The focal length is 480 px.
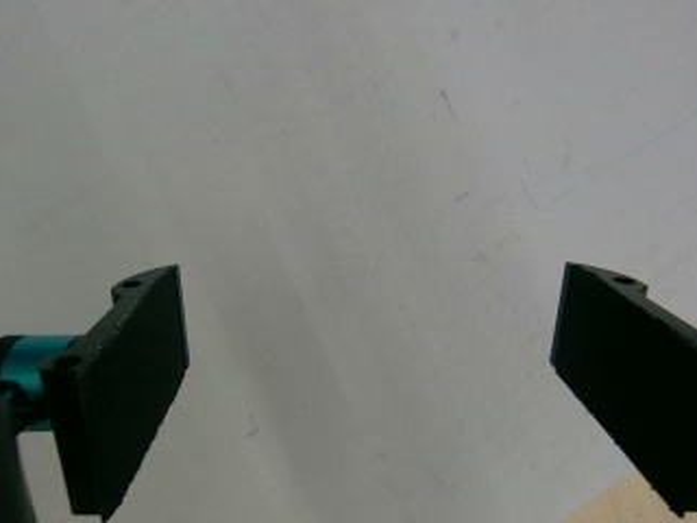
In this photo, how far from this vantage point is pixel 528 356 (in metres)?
0.21

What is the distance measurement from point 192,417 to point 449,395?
0.11 meters

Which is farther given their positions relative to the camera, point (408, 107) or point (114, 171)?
point (408, 107)

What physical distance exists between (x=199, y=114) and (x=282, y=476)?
148 mm

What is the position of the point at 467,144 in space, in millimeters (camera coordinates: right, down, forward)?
(51, -51, 209)

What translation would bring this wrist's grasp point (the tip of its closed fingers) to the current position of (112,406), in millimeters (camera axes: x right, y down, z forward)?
(-37, 15, -44)

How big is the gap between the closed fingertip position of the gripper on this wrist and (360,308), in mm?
85

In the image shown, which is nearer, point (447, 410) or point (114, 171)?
point (114, 171)

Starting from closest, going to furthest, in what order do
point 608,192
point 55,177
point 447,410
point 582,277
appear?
point 582,277
point 55,177
point 447,410
point 608,192

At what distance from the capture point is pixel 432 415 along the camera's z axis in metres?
0.20

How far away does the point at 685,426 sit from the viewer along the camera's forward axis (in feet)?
0.24

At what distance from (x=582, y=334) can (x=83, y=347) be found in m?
0.09

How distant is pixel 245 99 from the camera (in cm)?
19.1

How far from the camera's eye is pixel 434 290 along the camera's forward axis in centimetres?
20.3

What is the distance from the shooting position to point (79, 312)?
6.85 inches

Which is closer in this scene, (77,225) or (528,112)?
(77,225)

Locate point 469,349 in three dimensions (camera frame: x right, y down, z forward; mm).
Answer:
(51, 38, 205)

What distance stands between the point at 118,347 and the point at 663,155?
24.9 centimetres

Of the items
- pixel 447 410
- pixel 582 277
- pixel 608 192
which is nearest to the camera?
pixel 582 277

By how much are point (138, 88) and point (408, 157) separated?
11.3 centimetres

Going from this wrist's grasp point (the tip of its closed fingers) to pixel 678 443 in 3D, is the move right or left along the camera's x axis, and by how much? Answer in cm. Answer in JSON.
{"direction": "right", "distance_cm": 4.8}

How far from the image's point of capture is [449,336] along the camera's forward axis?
20.4cm

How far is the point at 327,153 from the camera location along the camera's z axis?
0.645 ft

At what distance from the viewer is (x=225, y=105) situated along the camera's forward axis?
189 mm

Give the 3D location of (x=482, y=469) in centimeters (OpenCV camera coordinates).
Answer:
(5.7, 8.8, 20.4)

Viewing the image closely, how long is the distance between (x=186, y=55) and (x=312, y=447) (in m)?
0.17

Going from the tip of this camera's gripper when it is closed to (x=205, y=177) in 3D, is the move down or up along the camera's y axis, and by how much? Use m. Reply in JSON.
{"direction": "up", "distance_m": 0.040}
